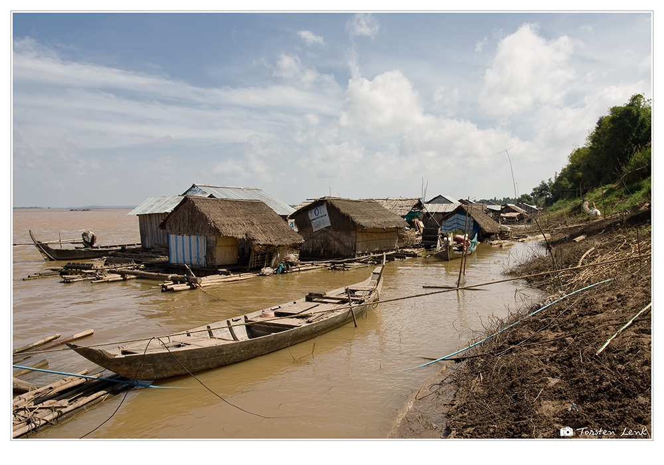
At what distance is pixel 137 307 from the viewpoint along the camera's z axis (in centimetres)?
1112

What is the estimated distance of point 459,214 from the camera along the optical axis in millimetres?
26812

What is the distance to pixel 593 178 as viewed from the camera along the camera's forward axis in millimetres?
29875

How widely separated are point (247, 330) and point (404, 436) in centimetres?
416

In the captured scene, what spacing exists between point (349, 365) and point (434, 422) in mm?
2390

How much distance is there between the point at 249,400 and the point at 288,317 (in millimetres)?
2717

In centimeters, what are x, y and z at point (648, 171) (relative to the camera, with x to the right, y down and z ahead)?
(1441, -280, 1816)

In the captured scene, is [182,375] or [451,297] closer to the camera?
[182,375]

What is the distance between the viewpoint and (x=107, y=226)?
54.6 m

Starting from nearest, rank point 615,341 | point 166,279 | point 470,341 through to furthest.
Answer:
point 615,341 → point 470,341 → point 166,279

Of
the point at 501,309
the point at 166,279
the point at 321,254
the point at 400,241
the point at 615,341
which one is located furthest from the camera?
the point at 400,241

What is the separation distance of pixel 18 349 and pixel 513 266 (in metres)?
17.4

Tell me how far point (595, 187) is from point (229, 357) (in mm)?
27713

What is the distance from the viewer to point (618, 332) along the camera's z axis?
4.79m

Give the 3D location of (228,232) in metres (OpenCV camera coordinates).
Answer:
(-3.79, 0.01, 14.55)

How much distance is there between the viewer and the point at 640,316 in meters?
5.14

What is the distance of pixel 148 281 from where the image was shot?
14750 millimetres

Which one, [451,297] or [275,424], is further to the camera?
[451,297]

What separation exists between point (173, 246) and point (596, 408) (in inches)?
596

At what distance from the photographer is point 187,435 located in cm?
507

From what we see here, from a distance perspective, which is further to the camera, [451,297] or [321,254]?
[321,254]

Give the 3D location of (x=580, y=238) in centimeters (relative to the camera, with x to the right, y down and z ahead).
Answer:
(933, 21, 1495)

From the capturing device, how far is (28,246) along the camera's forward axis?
28.0m
